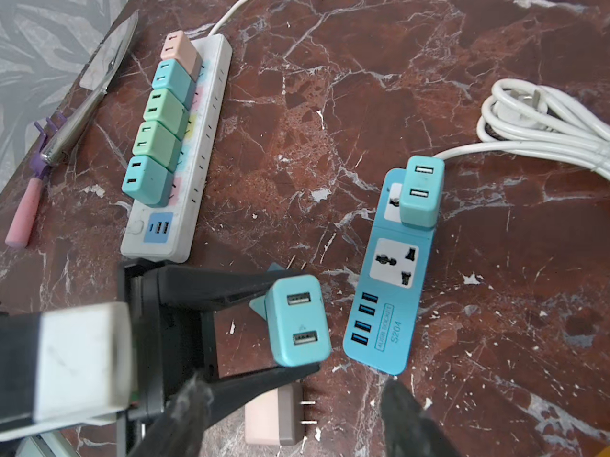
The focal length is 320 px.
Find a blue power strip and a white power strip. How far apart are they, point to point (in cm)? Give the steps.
Blue power strip: pixel (388, 317), depth: about 25.6 cm
White power strip: pixel (212, 119), depth: about 42.5 cm
Gap in the image plane: about 26.1 cm
Depth gap = 42.5 - 25.6 = 16.9 cm
Straight-line distance = sqrt(gap in the image plane^2 + depth gap^2) = sqrt(26.1^2 + 16.9^2) = 31.1 cm
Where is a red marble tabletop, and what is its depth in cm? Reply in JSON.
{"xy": [488, 44], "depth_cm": 34.4}
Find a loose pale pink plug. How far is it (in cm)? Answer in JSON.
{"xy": [271, 420], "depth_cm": 26.3}
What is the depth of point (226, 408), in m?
0.161
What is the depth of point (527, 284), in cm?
25.9
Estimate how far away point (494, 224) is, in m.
0.282
